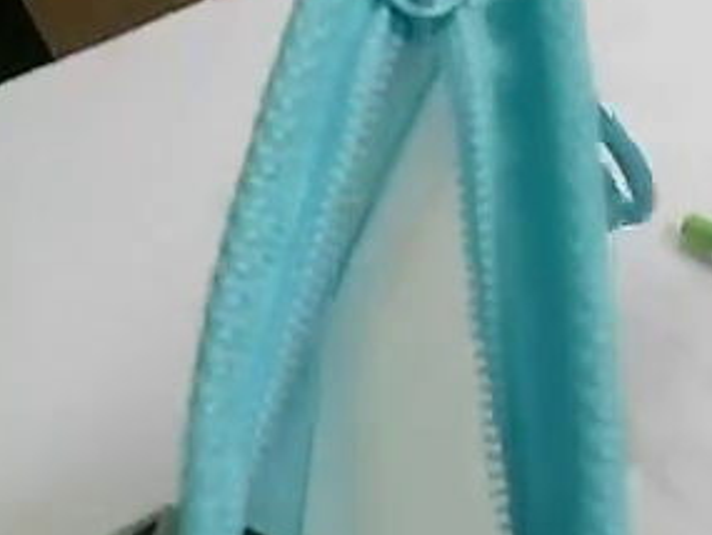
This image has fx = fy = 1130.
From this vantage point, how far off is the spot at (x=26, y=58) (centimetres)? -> The depth is 178.8 centimetres.
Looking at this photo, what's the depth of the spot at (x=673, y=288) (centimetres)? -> Approximately 40.5 centimetres.
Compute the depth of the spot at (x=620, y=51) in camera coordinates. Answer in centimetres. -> It's roughly 47.5 centimetres from the lens.
